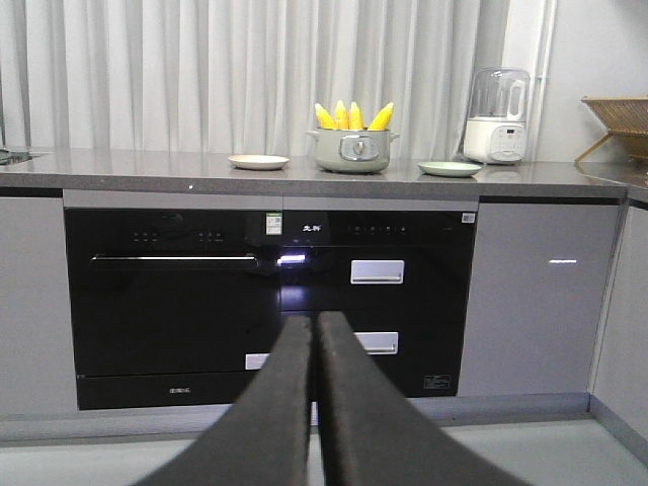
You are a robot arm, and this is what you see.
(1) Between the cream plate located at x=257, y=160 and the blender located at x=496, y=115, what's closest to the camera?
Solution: the cream plate
